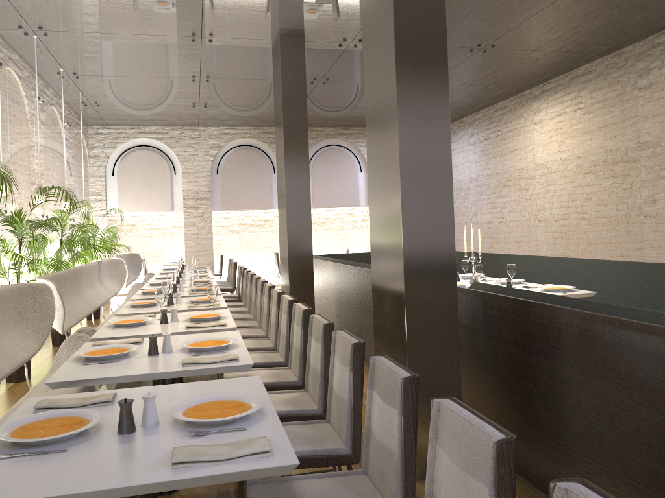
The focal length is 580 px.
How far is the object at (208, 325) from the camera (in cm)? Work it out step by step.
Opposite edges: (185, 326), (226, 323)
True span ~ 28.7 cm
Span in pixels = sqrt((226 - 185)**2 + (326 - 323)**2) = 41 px
Depth = focal length * true span / span in pixels = 580 * 28.7 / 41 = 406.0 cm
